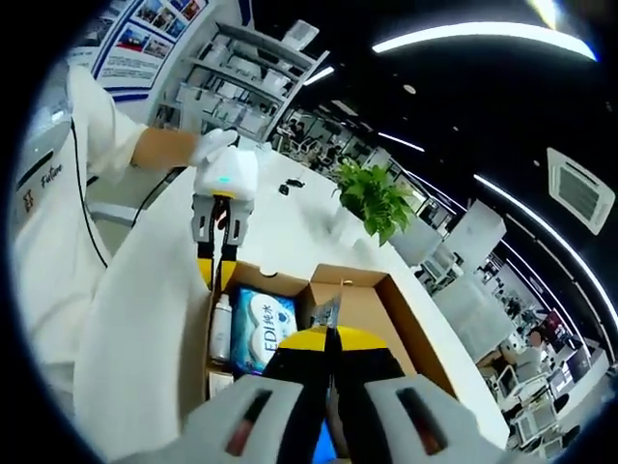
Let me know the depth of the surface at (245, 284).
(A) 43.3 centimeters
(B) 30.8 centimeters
B
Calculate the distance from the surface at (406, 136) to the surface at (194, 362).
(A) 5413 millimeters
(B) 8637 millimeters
A
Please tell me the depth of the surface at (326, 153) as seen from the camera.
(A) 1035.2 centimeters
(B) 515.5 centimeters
B
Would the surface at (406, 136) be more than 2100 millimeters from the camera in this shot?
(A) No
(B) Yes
B
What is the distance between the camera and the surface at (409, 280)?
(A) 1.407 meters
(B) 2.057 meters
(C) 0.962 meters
C
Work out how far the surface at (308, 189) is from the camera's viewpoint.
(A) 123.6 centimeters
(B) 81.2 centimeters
A
